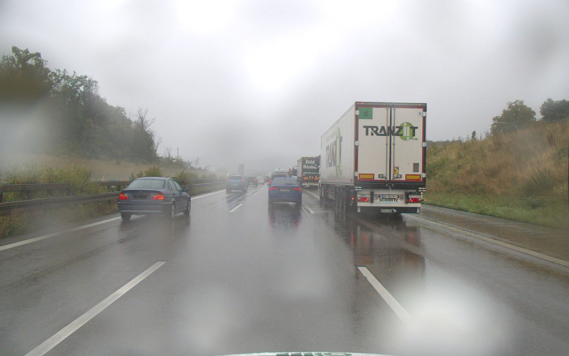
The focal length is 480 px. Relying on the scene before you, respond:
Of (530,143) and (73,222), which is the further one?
(530,143)

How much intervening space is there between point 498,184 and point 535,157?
9.83ft

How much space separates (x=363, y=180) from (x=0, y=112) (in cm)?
7969

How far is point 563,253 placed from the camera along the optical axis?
989cm

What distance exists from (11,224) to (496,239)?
12.1m

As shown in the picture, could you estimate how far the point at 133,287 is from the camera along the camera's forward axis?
656 cm

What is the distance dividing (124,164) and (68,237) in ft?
12.3

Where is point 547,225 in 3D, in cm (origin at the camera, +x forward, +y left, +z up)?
(1606, -868, -160)

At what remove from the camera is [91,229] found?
526 inches

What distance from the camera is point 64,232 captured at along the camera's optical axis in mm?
12683

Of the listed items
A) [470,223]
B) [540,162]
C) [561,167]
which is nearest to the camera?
[470,223]

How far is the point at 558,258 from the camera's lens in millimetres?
9268

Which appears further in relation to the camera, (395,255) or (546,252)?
(395,255)

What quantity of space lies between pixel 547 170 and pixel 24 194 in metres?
22.7

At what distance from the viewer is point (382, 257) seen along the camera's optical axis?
55.7 ft

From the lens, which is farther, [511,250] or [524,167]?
[524,167]

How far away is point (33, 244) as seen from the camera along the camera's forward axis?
1049 cm

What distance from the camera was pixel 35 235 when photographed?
1235 centimetres

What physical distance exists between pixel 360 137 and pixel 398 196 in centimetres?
244

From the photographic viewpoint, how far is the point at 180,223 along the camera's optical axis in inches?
596

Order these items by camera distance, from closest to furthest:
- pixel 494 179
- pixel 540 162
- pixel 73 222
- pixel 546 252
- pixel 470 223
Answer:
pixel 546 252, pixel 73 222, pixel 470 223, pixel 540 162, pixel 494 179

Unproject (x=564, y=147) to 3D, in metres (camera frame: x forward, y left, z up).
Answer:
(26.03, -14.96, 1.44)

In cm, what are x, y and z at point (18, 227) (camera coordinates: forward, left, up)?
(1208, 682, -127)
